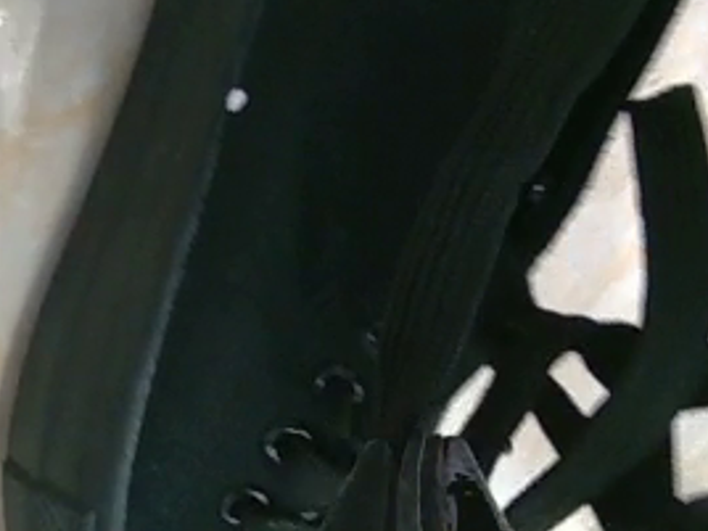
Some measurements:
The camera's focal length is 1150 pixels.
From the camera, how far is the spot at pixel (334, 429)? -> I'd say 8.3 in.
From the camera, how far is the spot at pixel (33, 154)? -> I'd say 7.6 in.
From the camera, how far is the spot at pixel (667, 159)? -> I'd say 6.3 in.
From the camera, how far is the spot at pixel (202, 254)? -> I'd say 7.3 in.
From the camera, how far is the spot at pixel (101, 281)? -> I'd say 7.7 in.
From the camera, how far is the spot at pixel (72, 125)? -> I'd say 7.6 in.
